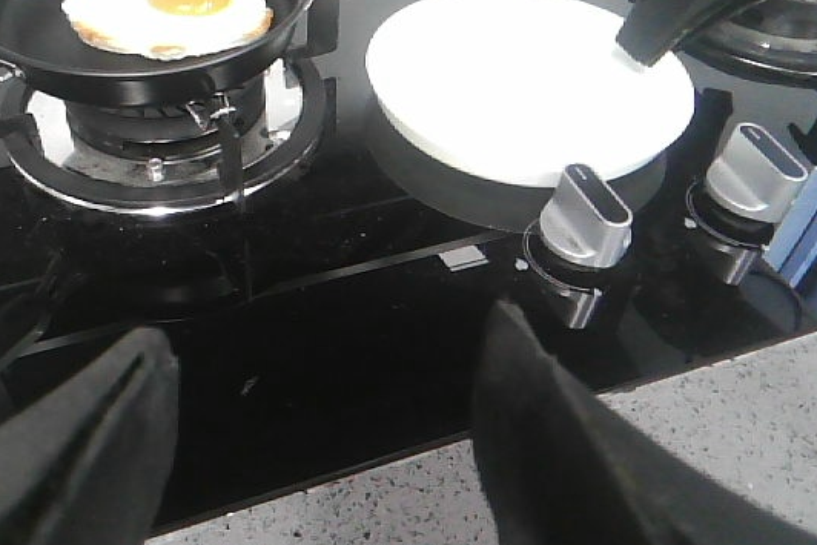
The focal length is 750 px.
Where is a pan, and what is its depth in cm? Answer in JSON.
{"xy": [22, 37], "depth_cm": 37.2}
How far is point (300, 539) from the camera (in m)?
0.264
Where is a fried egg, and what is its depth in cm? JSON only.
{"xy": [158, 9], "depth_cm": 37.8}
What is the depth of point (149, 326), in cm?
32.4
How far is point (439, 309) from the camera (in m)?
0.334
